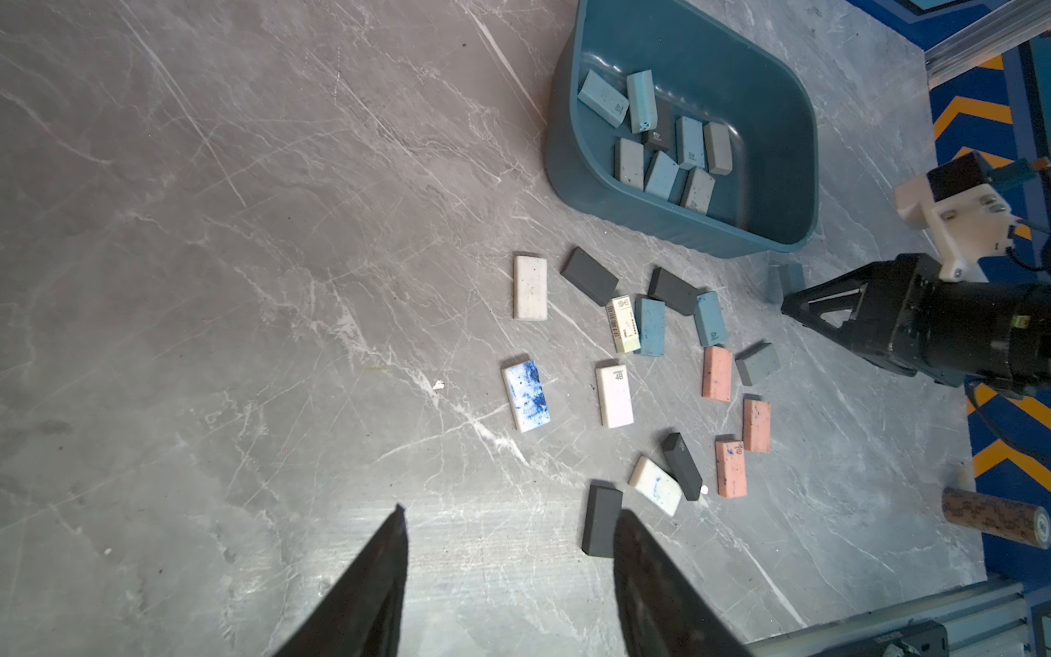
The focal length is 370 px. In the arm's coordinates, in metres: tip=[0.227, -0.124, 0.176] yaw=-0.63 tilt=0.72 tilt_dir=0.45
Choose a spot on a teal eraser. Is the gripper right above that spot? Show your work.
Teal eraser: at (600, 97)
Where the gripper would land: (423, 441)
Gap right in the image ≈ 0.137 m
Gap up in the image ≈ 0.260 m
Image right, in the arm's axes = (cos(yaw), sin(yaw)) = (cos(-0.63), sin(-0.63)) = (0.808, -0.589)
Image up, in the arm's axes = (-sin(yaw), cos(yaw)) = (0.589, 0.808)
Move = gap right × image right + gap up × image up = 0.137 × (0.808, -0.589) + 0.260 × (0.589, 0.808) = (0.264, 0.129) m
Goal = tip + move = (0.227, -0.124) + (0.264, 0.129) = (0.491, 0.005) m
Length of the move = √(0.264² + 0.129²) = 0.294 m
Lined up (within 0.02 m)? 0.294 ≥ 0.02, so no
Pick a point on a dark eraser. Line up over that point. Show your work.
Dark eraser: at (593, 279)
Where the gripper would land: (423, 441)
Gap right in the image ≈ 0.128 m
Gap up in the image ≈ 0.111 m
Image right, in the arm's axes = (cos(yaw), sin(yaw)) = (cos(-0.63), sin(-0.63)) = (0.808, -0.589)
Image up, in the arm's axes = (-sin(yaw), cos(yaw)) = (0.589, 0.808)
Move = gap right × image right + gap up × image up = 0.128 × (0.808, -0.589) + 0.111 × (0.589, 0.808) = (0.169, 0.014) m
Goal = tip + move = (0.227, -0.124) + (0.169, 0.014) = (0.396, -0.110) m
Length of the move = √(0.169² + 0.014²) = 0.170 m
Lined up before the move (within 0.02 m)? 0.170 ≥ 0.02, so no
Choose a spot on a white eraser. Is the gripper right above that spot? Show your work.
White eraser: at (651, 480)
Where the gripper would land: (423, 441)
Gap right in the image ≈ 0.177 m
Gap up in the image ≈ -0.038 m
Image right, in the arm's axes = (cos(yaw), sin(yaw)) = (cos(-0.63), sin(-0.63)) = (0.808, -0.589)
Image up, in the arm's axes = (-sin(yaw), cos(yaw)) = (0.589, 0.808)
Move = gap right × image right + gap up × image up = 0.177 × (0.808, -0.589) + (-0.038) × (0.589, 0.808) = (0.121, -0.135) m
Goal = tip + move = (0.227, -0.124) + (0.121, -0.135) = (0.348, -0.259) m
Length of the move = √(0.121² + (-0.135)²) = 0.181 m
Lined up (within 0.02 m)? 0.181 ≥ 0.02, so no
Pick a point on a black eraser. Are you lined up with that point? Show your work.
Black eraser: at (676, 455)
Where the gripper would land: (423, 441)
Gap right in the image ≈ 0.197 m
Gap up in the image ≈ -0.019 m
Image right, in the arm's axes = (cos(yaw), sin(yaw)) = (cos(-0.63), sin(-0.63)) = (0.808, -0.589)
Image up, in the arm's axes = (-sin(yaw), cos(yaw)) = (0.589, 0.808)
Move = gap right × image right + gap up × image up = 0.197 × (0.808, -0.589) + (-0.019) × (0.589, 0.808) = (0.148, -0.131) m
Goal = tip + move = (0.227, -0.124) + (0.148, -0.131) = (0.375, -0.255) m
Length of the move = √(0.148² + (-0.131)²) = 0.198 m
Lined up (within 0.02 m)? 0.198 ≥ 0.02, so no
